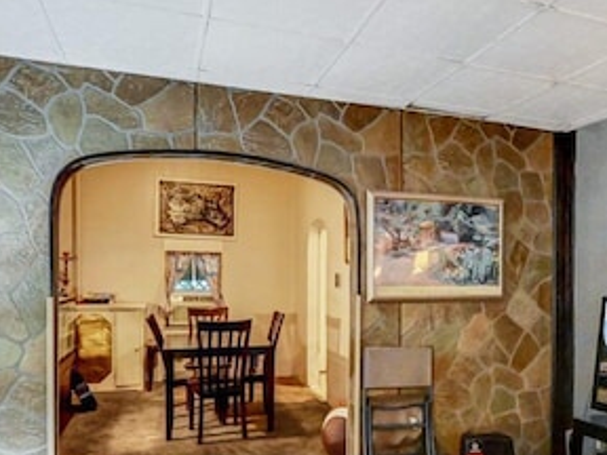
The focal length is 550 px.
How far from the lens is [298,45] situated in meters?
2.74

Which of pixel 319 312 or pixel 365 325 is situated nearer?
pixel 365 325

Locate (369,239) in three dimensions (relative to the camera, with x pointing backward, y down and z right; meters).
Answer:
(-3.53, 0.09, 0.46)

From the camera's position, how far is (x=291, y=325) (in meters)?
7.32

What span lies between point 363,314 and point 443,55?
1664mm

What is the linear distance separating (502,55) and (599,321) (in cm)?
188

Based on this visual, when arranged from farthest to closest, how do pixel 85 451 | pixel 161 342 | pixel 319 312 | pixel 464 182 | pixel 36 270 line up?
pixel 319 312
pixel 161 342
pixel 85 451
pixel 464 182
pixel 36 270

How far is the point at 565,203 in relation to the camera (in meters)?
3.85

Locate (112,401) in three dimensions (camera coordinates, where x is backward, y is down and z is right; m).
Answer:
(-6.17, 1.92, -2.00)

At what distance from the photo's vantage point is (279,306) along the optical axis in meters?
7.50

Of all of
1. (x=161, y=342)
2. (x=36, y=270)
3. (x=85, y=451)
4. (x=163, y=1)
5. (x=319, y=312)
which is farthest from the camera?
(x=319, y=312)

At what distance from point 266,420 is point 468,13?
4.00 m

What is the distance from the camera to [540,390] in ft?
12.3

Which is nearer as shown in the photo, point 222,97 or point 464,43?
point 464,43

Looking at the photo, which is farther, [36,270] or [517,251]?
[517,251]

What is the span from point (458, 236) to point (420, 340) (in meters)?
0.76

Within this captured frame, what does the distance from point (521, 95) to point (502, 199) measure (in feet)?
2.65

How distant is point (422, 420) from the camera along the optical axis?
3474mm

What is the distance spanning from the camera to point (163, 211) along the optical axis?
288 inches

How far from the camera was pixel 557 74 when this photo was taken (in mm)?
2874

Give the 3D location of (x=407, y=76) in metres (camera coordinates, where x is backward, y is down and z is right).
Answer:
(-3.06, -0.82, 0.61)

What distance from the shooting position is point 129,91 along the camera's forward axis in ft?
10.8

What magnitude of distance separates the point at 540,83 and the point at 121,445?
418 centimetres
